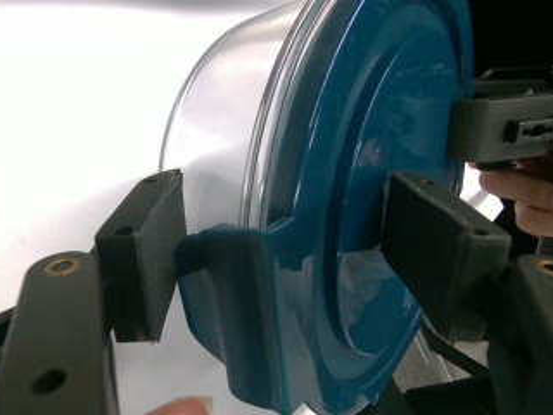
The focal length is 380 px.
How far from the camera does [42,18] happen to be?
0.172 meters

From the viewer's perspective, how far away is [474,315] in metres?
0.083

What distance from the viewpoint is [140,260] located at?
7.5 centimetres

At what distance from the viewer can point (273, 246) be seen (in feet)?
0.259

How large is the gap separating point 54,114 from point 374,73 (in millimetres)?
139

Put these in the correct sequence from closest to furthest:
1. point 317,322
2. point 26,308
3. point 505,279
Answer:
1. point 26,308
2. point 505,279
3. point 317,322

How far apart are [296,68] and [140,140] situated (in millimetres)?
123

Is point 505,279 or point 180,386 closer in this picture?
point 505,279

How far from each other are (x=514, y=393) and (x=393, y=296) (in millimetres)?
83

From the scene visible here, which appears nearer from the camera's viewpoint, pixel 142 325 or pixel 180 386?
pixel 142 325

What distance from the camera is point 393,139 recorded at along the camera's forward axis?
115 mm

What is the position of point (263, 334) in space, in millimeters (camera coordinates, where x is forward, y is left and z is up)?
(85, 3, -29)

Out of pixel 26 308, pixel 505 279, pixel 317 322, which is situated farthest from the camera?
pixel 317 322

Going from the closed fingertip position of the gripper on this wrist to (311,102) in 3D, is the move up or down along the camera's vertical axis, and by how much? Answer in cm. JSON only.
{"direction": "up", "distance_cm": 1.9}

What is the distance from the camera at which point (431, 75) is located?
13.1cm

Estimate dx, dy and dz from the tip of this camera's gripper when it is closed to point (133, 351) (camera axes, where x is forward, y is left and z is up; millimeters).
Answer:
(45, 60, -65)

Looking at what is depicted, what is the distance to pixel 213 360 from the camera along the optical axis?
175 millimetres

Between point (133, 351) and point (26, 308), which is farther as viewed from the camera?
point (133, 351)

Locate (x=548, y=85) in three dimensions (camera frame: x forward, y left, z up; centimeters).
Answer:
(19.9, -14.1, 6.3)

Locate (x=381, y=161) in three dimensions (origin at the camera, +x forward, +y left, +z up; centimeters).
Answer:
(11.1, -3.0, 1.3)

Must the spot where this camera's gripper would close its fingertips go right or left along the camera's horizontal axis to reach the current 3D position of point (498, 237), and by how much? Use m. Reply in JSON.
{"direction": "right", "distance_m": 0.044}

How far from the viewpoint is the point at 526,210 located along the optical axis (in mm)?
214

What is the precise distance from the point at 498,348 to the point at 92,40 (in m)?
0.209

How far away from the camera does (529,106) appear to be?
146 millimetres

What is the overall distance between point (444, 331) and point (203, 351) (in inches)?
4.70

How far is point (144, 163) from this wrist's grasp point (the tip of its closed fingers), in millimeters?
102

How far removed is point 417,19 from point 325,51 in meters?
0.046
